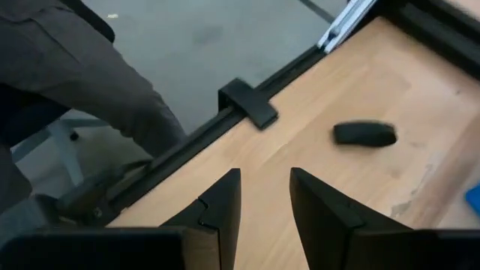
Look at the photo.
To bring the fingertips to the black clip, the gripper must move 1.5 centimetres to the left, 1.1 centimetres up and 13.6 centimetres forward.
